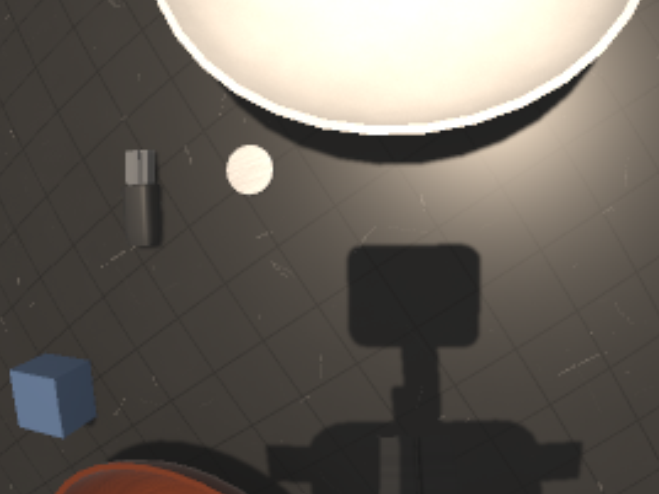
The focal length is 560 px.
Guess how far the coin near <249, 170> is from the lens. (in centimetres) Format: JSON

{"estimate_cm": 23.2}

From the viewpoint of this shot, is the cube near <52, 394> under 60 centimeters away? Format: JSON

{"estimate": true}

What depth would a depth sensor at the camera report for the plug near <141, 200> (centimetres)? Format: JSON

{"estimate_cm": 23.2}

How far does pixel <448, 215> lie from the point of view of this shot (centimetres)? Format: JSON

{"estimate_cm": 21.8}

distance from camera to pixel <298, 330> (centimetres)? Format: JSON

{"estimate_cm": 23.7}

